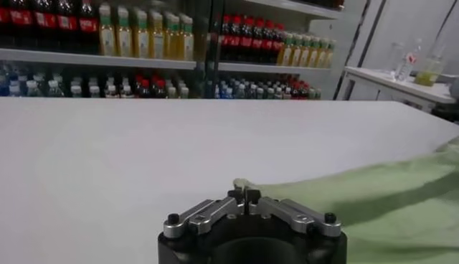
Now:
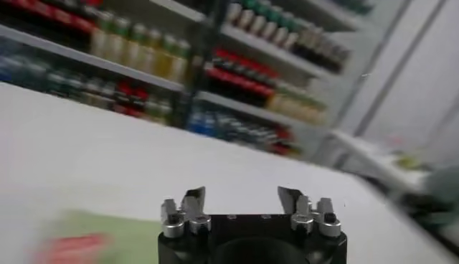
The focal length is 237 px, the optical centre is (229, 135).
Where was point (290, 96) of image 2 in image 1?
[298, 44]
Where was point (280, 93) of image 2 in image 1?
[289, 44]
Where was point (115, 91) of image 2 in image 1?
[133, 86]
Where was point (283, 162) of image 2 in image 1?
[340, 105]
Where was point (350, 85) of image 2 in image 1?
[355, 17]
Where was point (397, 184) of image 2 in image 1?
[425, 100]
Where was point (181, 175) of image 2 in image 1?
[284, 137]
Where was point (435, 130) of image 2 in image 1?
[433, 41]
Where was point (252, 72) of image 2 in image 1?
[259, 30]
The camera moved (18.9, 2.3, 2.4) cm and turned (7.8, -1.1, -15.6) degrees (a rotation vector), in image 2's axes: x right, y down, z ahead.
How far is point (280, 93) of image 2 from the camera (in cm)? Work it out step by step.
In image 1: (289, 44)
Lens distortion: small
Corrected for the turn = (289, 44) rotated by (-7.8, 1.1, 15.6) degrees = (309, 98)
Disparity in x = 309 − 280 = 29 px
Pixels from centre = 309 − 229 = 80 px
Depth = (focal length × move right − pixels from centre × move ahead) / disparity = (237 × 18.9 − 80 × 2.4) / 29 = (4479.3 − 192) / 29 = 4287.3 / 29 = 147.8 cm
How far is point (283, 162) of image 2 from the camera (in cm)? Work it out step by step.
In image 1: (340, 105)
Lens distortion: small
Corrected for the turn = (340, 105) rotated by (-7.8, 1.1, 15.6) degrees = (345, 169)
Disparity in x = 345 − 283 = 62 px
Pixels from centre = 345 − 229 = 116 px
Depth = (focal length × move right − pixels from centre × move ahead) / disparity = (237 × 18.9 − 116 × 2.4) / 62 = (4479.3 − 278.4) / 62 = 4200.9 / 62 = 67.8 cm
